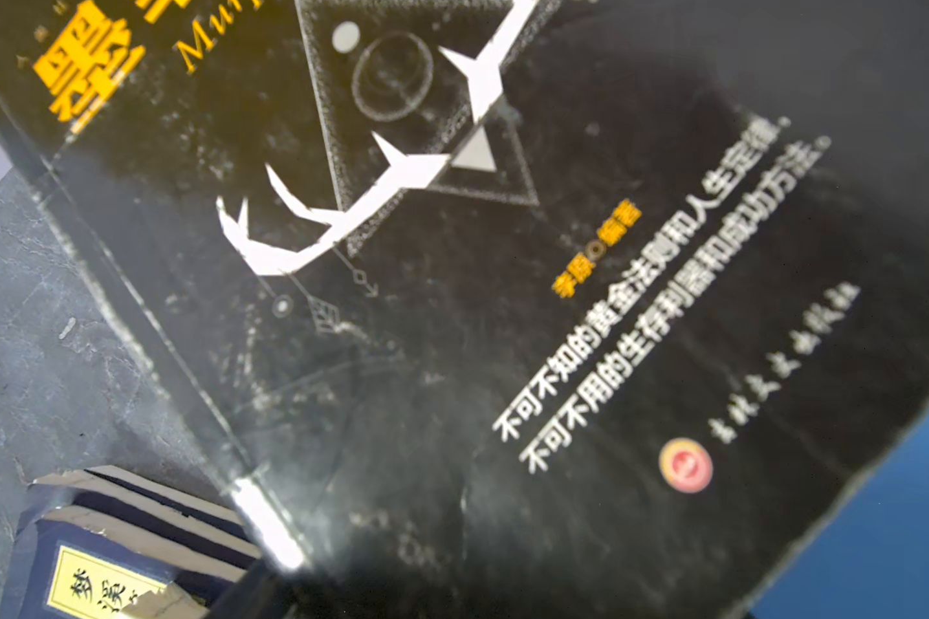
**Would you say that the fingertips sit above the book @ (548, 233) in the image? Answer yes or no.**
No.

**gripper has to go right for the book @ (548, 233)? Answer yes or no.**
Yes.

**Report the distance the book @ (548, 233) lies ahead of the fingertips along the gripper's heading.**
1.0 centimetres ahead.

